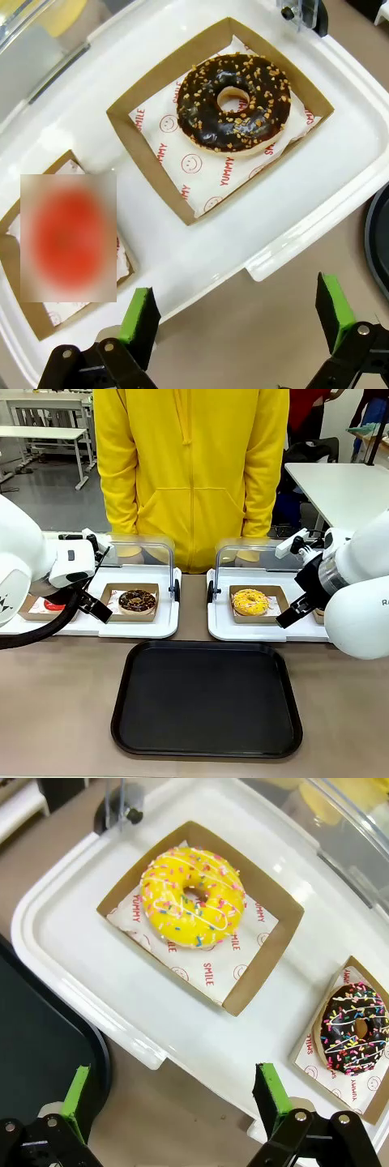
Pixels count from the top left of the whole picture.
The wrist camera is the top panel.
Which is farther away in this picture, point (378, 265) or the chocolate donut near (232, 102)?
chocolate donut near (232, 102)
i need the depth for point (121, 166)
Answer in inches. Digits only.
10.8
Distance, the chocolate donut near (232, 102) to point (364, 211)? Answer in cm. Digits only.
14.4
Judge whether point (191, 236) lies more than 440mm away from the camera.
No
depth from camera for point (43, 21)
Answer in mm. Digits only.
236
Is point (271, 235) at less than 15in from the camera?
Yes
